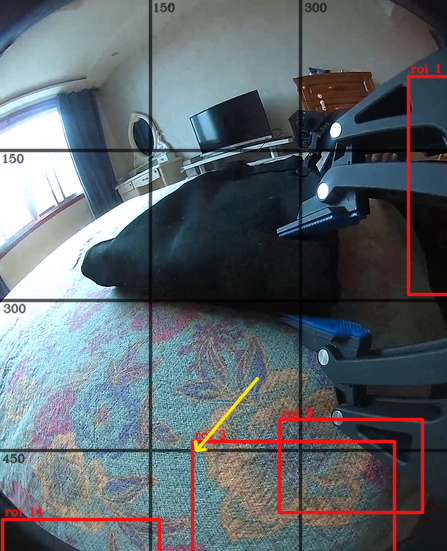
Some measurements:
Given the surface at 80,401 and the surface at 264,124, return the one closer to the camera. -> surface at 80,401
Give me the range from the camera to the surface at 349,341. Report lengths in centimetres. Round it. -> 7
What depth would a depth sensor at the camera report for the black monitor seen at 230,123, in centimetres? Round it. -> 173
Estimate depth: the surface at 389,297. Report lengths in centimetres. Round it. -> 12
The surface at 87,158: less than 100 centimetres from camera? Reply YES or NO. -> NO.
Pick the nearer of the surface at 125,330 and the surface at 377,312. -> surface at 377,312
